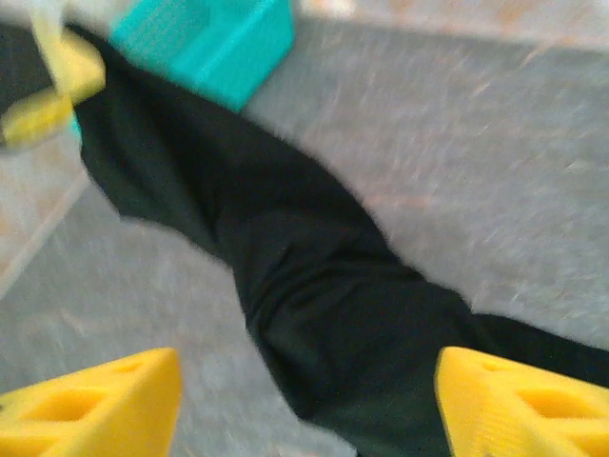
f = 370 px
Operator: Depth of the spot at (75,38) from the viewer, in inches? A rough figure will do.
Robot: Roughly 9 inches
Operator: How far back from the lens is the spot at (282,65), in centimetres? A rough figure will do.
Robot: Roughly 57 centimetres
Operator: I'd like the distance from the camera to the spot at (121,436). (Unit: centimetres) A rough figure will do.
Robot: Roughly 7 centimetres
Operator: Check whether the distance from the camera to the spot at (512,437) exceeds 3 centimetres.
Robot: Yes
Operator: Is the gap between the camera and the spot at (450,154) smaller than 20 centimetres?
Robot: No
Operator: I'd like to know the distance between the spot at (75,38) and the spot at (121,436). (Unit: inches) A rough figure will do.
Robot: Roughly 9 inches
